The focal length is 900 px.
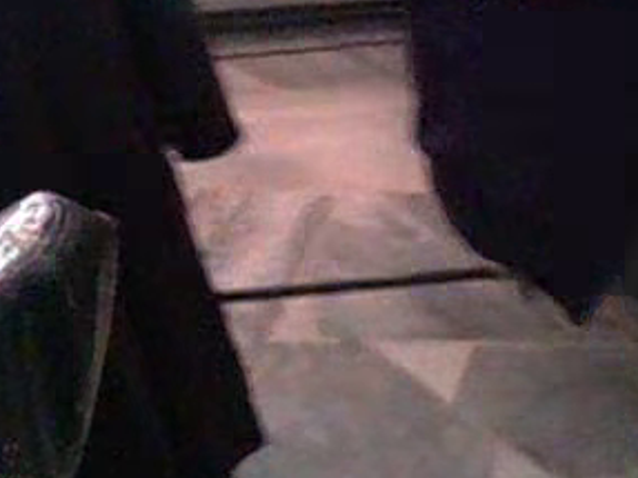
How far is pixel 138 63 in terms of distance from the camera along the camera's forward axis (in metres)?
0.64

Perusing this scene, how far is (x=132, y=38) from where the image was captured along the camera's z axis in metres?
0.63

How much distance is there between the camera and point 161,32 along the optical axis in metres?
0.65

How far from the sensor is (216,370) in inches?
33.07

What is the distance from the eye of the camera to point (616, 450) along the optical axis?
1033 millimetres

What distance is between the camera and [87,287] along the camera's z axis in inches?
3.53

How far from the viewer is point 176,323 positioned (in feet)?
2.48

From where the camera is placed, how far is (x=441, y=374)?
113.0 centimetres

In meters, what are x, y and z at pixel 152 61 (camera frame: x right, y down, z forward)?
(-0.121, -0.130, 0.654)

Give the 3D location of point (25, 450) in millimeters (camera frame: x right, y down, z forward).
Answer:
(-23, 17, 74)

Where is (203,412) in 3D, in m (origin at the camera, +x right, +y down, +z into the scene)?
(-0.103, 0.154, 0.822)

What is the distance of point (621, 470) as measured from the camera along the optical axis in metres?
1.01
